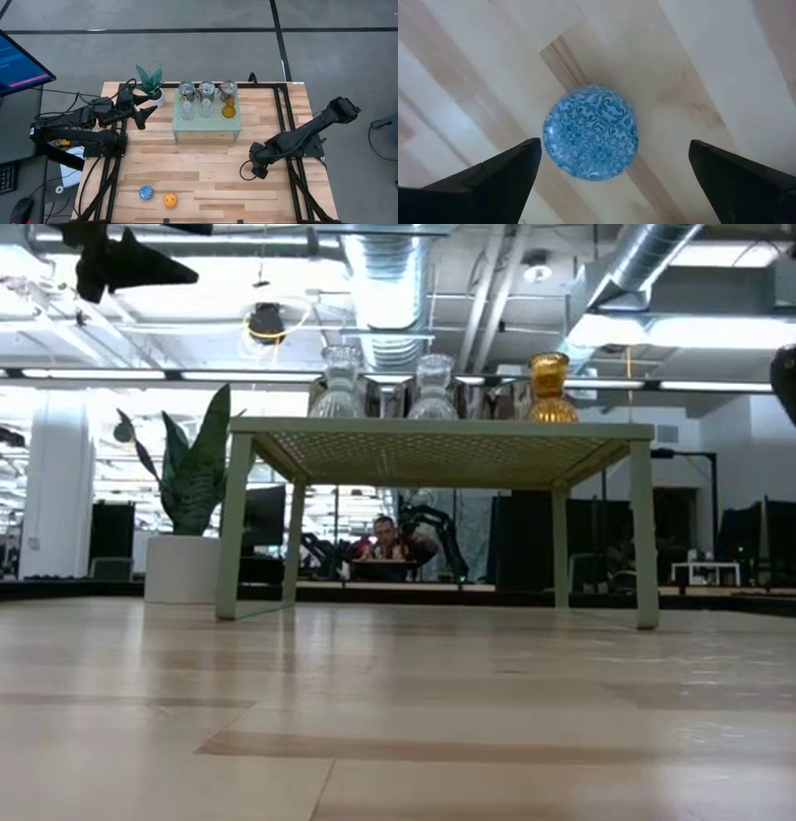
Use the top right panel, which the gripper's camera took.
Q: Camera view: the blue candle stick holder seen at x=589, y=132 left or right of the gripper?
A: left
Q: In the direction the gripper is pointing, how far off is the blue candle stick holder seen at x=589, y=132, in cm?
A: approx. 1.5 cm
